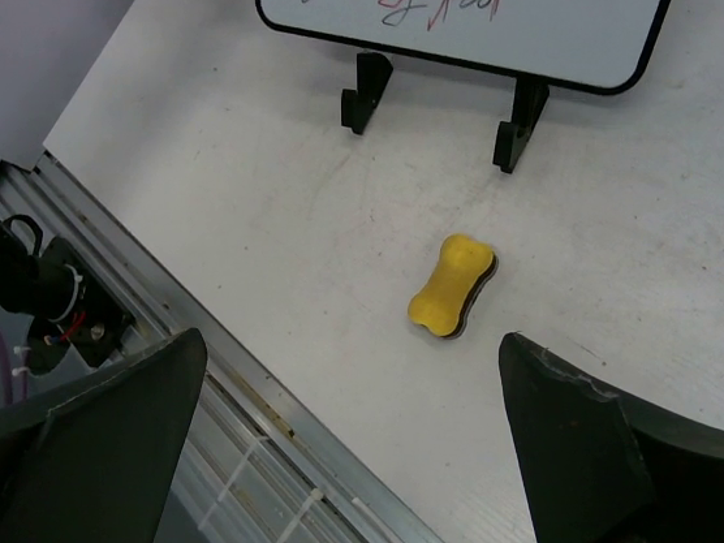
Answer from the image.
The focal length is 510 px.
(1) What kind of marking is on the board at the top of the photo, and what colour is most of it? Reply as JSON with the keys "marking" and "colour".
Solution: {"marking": "handwriting", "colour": "red"}
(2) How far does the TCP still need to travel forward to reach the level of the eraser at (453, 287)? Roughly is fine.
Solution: roughly 14 cm
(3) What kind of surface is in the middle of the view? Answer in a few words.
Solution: A flat, whitish tabletop
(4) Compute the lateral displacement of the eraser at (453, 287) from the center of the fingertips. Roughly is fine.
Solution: right 6 cm
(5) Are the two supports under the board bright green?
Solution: No, the two supports under the board are black.
